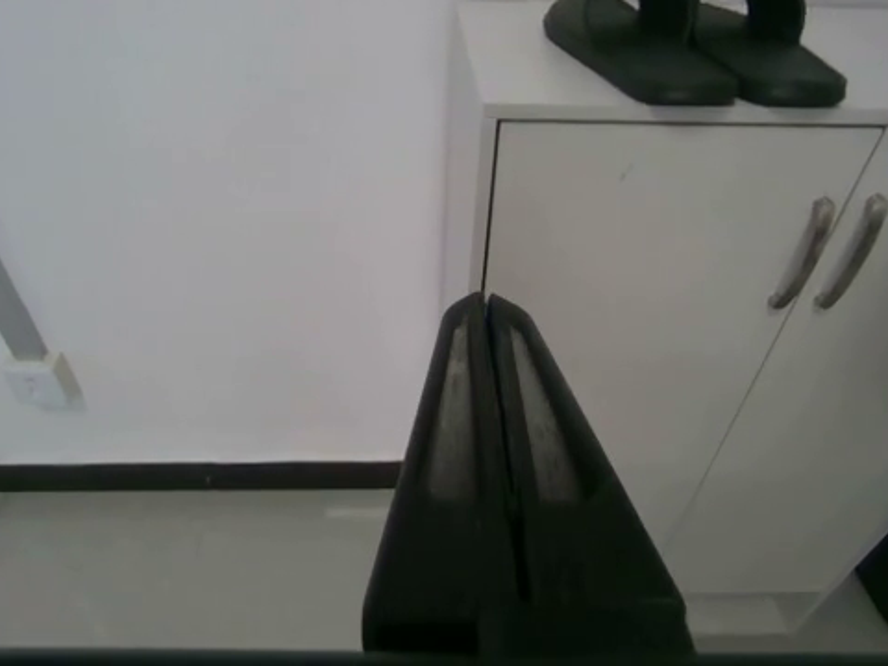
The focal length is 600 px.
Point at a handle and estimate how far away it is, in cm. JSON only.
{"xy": [818, 230], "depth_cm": 37.4}
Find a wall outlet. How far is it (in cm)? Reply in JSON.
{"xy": [41, 380], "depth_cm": 72.9}
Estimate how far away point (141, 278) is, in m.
0.676
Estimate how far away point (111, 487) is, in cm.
88.0
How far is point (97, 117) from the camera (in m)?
0.568
